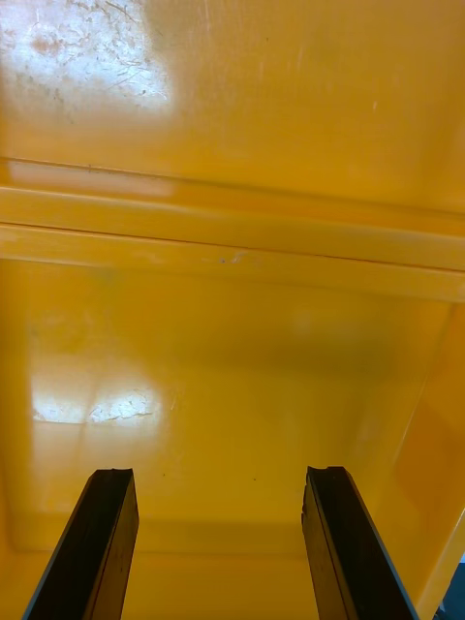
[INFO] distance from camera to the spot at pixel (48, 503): 293 mm.
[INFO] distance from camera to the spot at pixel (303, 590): 319 mm.
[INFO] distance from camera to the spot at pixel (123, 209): 154 mm.
